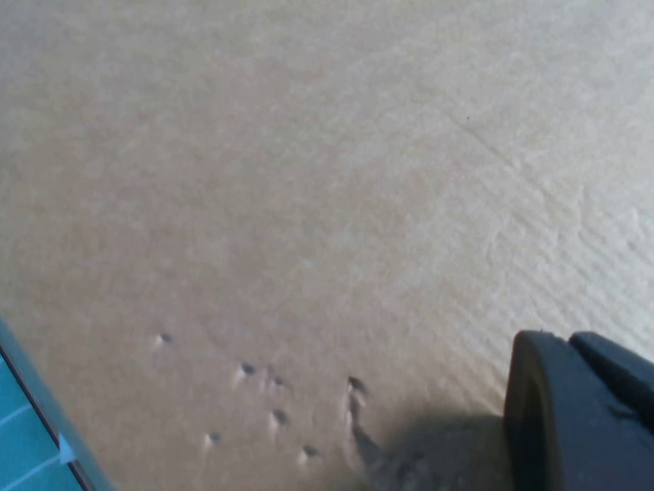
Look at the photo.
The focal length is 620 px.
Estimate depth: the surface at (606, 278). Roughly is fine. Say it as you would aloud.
one hundred forty millimetres
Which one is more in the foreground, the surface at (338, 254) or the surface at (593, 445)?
the surface at (593, 445)
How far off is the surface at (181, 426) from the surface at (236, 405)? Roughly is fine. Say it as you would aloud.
twelve millimetres
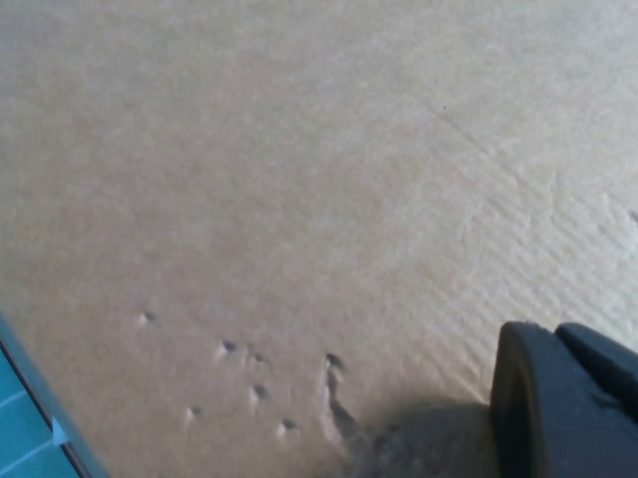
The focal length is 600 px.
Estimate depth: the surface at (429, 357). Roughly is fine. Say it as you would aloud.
one hundred twenty-seven millimetres
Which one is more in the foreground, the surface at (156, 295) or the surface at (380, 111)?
the surface at (156, 295)
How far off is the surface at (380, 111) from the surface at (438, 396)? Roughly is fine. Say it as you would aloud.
seventy-nine millimetres
